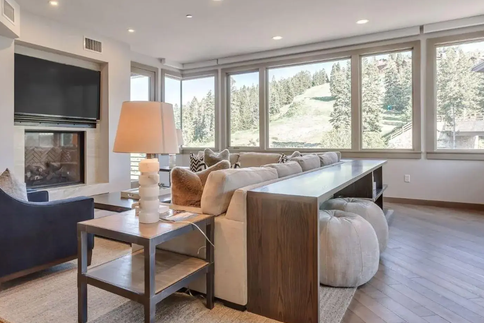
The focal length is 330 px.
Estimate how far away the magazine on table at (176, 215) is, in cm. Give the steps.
Edges: (159, 219), (197, 214)
Actual size ≈ 22.3 cm
Size in pixels = sqrt((197 - 159)^2 + (219 - 214)^2) = 38 px
Distance = focal length * actual size / size in pixels = 330 * 22.3 / 38 = 193.7 cm
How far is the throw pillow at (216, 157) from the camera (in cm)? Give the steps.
Edges: (203, 157), (229, 157)
Actual size ≈ 31.9 cm
Size in pixels = 229 - 203 = 26 px
Distance = focal length * actual size / size in pixels = 330 * 31.9 / 26 = 404.9 cm
